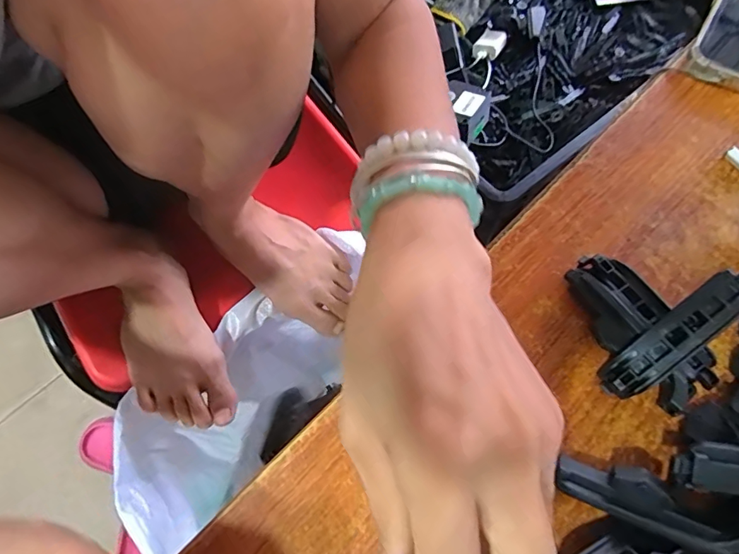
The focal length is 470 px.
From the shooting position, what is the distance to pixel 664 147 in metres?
0.267

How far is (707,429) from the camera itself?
0.642ft

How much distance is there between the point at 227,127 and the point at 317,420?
14.9 cm

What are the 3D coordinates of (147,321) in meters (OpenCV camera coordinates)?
(-0.191, 0.039, 0.407)

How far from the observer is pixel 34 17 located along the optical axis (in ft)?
0.607

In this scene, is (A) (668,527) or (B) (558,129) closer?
(A) (668,527)

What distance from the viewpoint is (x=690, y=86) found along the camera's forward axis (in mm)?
287

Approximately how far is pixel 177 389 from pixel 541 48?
738 millimetres

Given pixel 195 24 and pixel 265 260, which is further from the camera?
pixel 265 260

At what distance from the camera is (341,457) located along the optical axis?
20.8 cm

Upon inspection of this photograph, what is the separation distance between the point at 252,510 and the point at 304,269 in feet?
0.877

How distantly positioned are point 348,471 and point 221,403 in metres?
0.245

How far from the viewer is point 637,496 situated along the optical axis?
0.585 feet

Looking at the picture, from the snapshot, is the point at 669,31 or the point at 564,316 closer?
the point at 564,316

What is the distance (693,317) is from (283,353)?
43.0 centimetres

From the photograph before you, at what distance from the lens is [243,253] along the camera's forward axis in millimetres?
436

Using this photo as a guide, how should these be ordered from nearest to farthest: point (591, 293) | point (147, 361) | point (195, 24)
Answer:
point (195, 24)
point (591, 293)
point (147, 361)

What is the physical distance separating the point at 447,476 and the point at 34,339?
99.5cm

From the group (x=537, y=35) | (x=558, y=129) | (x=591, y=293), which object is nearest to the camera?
(x=591, y=293)

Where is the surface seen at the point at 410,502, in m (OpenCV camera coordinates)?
(0.011, 0.062, 0.127)

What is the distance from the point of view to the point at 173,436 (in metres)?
0.463

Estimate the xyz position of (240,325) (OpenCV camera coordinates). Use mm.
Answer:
(-124, 47, 452)

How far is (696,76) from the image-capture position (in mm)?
284
